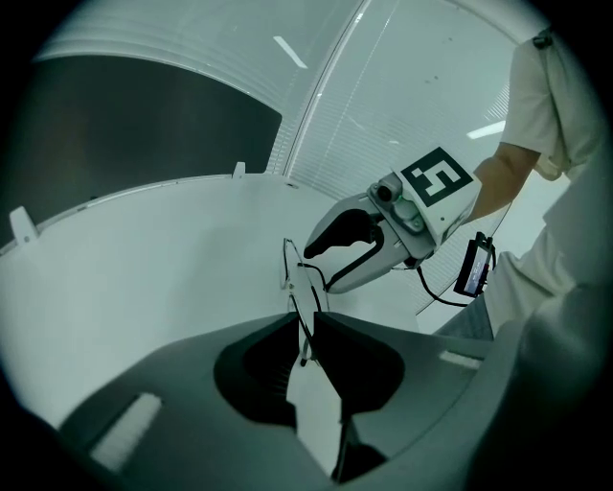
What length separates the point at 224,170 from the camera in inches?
14.09

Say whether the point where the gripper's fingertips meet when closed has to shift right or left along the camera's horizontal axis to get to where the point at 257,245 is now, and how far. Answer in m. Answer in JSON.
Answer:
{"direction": "left", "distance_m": 0.085}

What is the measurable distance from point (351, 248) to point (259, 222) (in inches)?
8.57

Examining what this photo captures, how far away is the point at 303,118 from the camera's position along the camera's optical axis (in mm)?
532

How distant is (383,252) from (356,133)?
0.631 meters

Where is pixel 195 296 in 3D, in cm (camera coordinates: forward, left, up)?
(12.3, 11.4, -5.5)

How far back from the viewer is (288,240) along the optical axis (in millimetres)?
265

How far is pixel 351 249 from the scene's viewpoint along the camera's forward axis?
331 millimetres

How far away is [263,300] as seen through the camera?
0.506 ft

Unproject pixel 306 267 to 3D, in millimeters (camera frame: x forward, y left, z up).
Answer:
(227, -1, -37)

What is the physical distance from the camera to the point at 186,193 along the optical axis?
0.249 meters

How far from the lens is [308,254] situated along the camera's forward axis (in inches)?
7.43

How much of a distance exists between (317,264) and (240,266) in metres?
0.123

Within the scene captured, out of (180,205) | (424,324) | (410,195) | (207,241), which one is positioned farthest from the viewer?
(424,324)

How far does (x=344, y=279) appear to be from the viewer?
14.7 centimetres

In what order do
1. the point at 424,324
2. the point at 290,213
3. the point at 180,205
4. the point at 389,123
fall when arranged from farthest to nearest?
the point at 424,324
the point at 389,123
the point at 290,213
the point at 180,205

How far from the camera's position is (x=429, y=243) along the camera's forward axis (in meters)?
0.116

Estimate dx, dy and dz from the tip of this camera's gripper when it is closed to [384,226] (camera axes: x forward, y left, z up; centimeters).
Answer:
(3.6, -7.7, 7.2)

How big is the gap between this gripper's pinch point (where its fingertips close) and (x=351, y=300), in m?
0.119

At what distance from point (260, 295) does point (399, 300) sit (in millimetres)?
263

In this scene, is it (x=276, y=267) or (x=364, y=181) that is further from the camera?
(x=364, y=181)

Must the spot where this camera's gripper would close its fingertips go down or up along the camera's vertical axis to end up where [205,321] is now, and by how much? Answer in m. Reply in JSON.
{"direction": "down", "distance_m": 0.020}

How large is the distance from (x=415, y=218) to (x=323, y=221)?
0.110m

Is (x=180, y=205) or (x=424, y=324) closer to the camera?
(x=180, y=205)

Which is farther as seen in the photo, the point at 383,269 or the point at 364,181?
the point at 364,181

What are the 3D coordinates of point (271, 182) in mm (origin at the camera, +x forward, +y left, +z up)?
(515, 131, 231)

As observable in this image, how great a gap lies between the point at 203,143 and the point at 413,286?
0.974m
